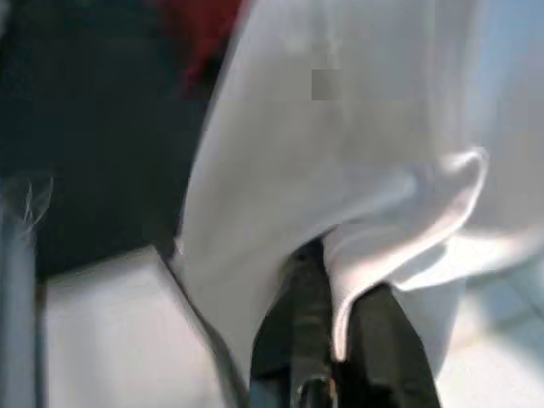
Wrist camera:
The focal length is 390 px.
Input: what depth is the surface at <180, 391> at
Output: Close to 814 millimetres.
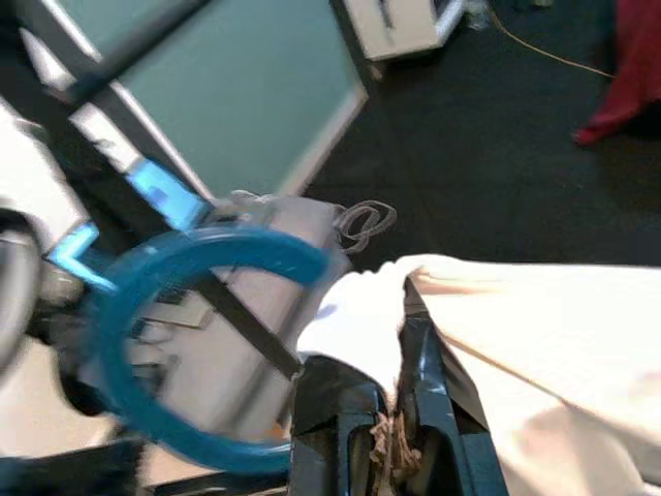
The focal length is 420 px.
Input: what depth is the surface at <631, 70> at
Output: Close to 1027 millimetres.
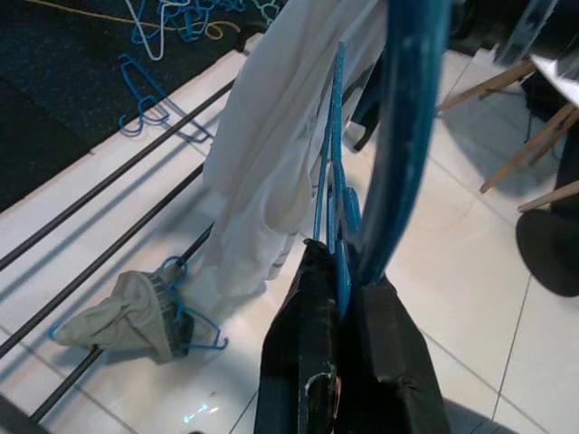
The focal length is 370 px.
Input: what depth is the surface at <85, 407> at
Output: Close to 691 millimetres.
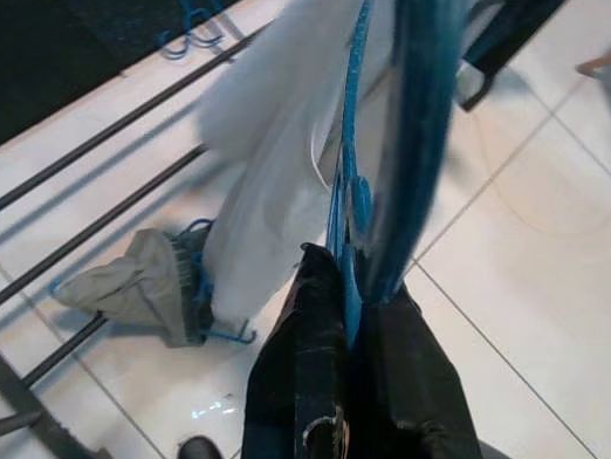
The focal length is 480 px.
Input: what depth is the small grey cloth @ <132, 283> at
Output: Close to 674 millimetres.
